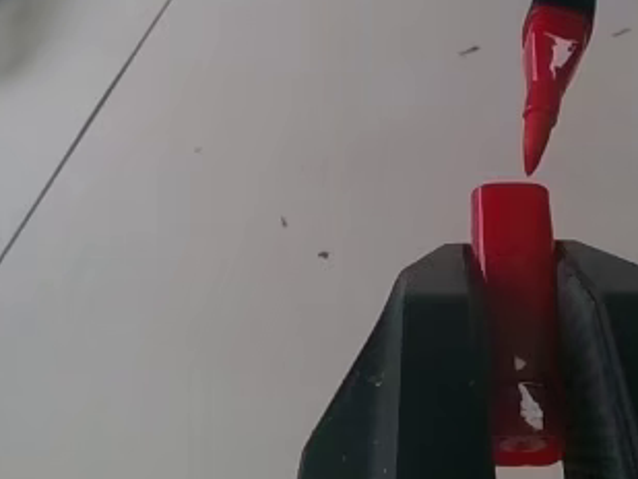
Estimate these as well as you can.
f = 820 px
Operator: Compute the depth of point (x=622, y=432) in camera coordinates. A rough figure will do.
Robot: I'd say 0.06 m.
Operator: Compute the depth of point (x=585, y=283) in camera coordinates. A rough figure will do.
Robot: I'd say 0.08 m.
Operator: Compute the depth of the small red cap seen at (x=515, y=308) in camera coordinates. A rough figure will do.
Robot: I'd say 0.09 m.
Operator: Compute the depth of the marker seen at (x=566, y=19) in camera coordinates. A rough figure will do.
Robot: I'd say 0.11 m.
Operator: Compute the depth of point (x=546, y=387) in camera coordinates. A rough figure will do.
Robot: I'd say 0.09 m.
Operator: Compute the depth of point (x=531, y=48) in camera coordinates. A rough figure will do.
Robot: I'd say 0.11 m.
